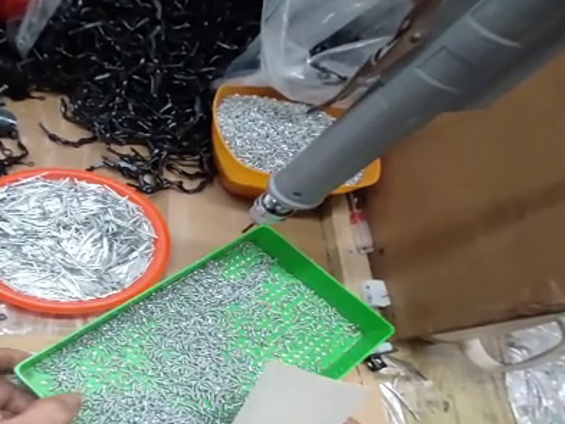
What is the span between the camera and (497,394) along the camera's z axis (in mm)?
448

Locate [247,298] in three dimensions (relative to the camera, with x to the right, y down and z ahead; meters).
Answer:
(-0.022, 0.086, 0.356)

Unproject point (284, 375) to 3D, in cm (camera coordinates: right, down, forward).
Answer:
(0.6, 11.7, 24.5)

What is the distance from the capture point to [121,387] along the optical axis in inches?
10.05

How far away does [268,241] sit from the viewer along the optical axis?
0.39 m

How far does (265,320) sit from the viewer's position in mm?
350

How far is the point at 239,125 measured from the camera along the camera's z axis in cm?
42.4

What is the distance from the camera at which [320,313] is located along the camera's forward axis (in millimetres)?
383

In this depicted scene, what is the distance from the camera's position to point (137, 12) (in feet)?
1.43

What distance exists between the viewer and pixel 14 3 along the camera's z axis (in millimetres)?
375

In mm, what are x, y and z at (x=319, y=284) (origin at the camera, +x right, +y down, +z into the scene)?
(31, 78, 396)

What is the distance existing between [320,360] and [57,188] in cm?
27.0

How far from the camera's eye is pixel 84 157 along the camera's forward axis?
0.39 meters

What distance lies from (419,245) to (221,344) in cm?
19.0

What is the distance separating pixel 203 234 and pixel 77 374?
7.70 inches
